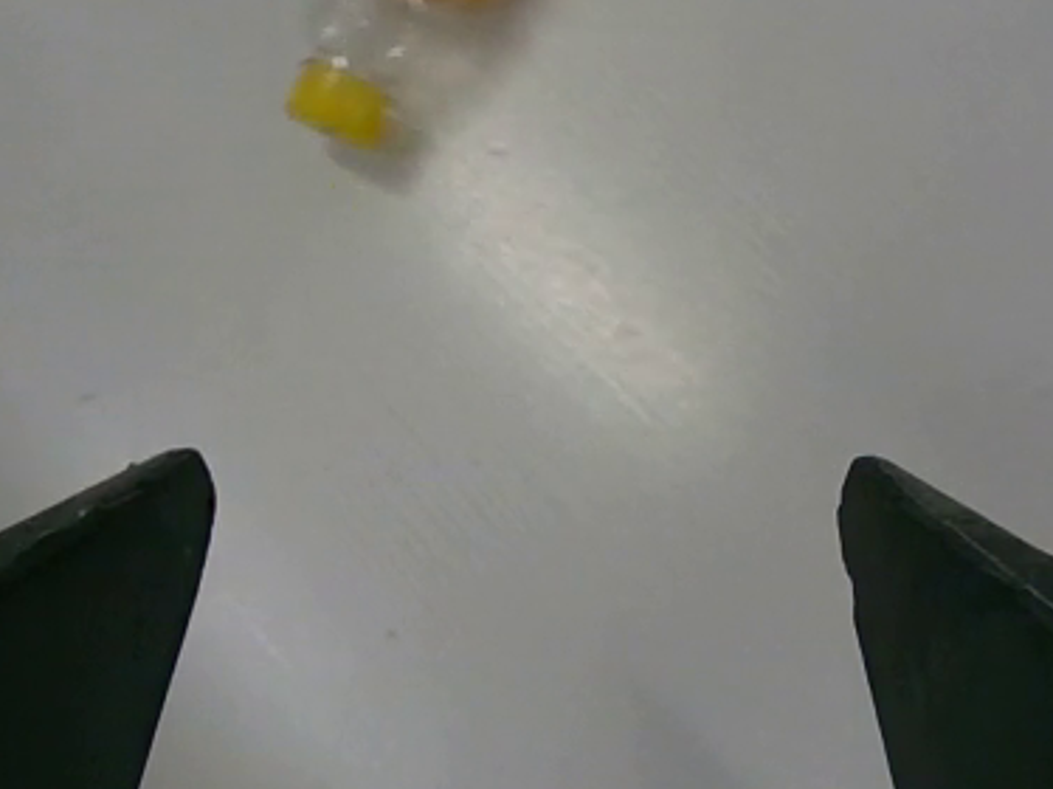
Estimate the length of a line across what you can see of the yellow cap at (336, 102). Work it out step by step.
Actual size ≈ 3.4 cm
Endpoints: (297, 84), (389, 126)
Size in the image = sqrt((389 - 297)^2 + (126 - 84)^2) = 101 px
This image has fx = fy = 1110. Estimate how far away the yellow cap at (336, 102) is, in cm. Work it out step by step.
Distance = focal length * actual size / size in the image = 1110 * 3.4 / 101 = 37.4 cm
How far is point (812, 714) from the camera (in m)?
0.326
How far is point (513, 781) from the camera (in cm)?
34.1
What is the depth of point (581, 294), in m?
0.366
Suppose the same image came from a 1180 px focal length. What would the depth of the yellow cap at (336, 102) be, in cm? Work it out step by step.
Distance = focal length * actual size / size in the image = 1180 * 3.4 / 101 = 39.7 cm
